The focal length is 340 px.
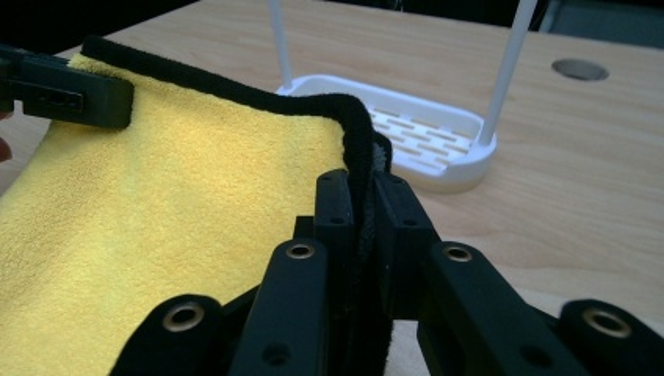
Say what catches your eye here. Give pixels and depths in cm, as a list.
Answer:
- white rack (423, 133): 24.7 cm
- towel (173, 180): 13.7 cm

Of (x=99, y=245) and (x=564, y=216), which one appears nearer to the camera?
(x=99, y=245)

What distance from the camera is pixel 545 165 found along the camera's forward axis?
235 mm

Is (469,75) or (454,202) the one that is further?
(469,75)

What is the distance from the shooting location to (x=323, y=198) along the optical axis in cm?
8.7

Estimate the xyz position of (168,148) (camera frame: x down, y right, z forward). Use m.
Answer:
(-0.017, -0.071, 0.149)

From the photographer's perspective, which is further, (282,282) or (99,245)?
(99,245)

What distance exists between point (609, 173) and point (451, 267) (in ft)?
0.757

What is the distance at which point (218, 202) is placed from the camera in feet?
0.414

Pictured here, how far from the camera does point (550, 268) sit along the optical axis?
17.7 centimetres

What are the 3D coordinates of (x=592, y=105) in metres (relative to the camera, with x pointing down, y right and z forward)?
(-0.070, 0.222, 0.287)

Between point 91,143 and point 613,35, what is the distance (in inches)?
66.43

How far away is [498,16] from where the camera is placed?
1.707 metres

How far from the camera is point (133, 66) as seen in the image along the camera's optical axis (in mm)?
159

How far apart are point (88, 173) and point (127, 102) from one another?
0.129ft

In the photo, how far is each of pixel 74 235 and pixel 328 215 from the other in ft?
0.358

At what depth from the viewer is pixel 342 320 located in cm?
8.2

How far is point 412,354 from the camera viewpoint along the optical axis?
0.490 ft
